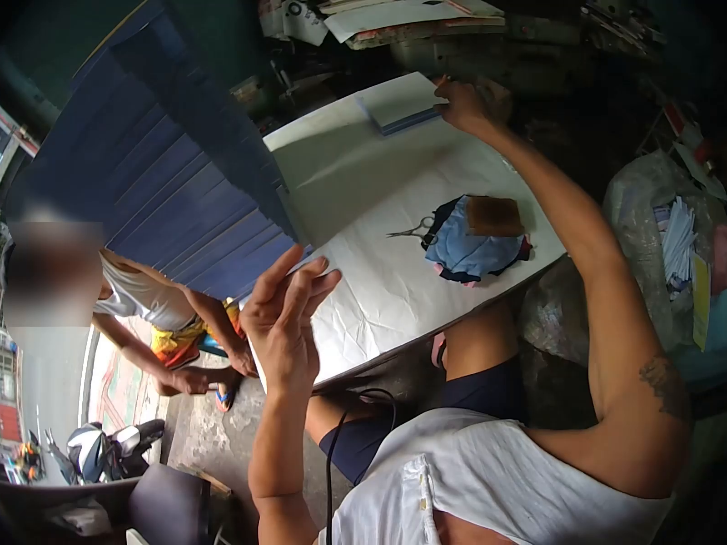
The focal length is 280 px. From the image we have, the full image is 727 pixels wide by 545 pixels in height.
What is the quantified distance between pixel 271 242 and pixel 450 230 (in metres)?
0.280

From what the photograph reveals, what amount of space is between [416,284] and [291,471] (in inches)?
13.11

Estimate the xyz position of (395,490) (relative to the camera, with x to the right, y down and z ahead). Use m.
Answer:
(0.034, 0.227, 0.222)

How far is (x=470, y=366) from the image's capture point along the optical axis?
470 millimetres

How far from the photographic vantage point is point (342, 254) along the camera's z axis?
0.466 meters

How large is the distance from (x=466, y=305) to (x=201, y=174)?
0.388m

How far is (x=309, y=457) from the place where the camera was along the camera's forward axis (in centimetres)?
98.8

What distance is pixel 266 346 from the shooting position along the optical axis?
0.786ft

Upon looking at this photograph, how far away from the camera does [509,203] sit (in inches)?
15.97

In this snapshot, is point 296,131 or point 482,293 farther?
point 296,131

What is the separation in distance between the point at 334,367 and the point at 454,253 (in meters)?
0.259

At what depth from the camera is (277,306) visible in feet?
0.851

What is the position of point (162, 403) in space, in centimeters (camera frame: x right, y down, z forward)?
(-173.8, 114.3, 174.2)

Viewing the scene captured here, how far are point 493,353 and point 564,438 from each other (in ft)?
0.943

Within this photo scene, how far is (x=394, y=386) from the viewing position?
42.48 inches

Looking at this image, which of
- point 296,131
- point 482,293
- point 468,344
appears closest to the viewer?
point 482,293

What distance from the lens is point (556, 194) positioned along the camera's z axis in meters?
0.285

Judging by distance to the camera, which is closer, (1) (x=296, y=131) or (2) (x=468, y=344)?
(2) (x=468, y=344)

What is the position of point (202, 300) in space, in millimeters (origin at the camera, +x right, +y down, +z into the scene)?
(-429, 75, 650)

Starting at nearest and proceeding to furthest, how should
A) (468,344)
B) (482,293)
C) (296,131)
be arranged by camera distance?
(482,293)
(468,344)
(296,131)

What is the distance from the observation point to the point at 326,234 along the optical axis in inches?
19.01

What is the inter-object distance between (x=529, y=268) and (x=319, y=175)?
0.431m
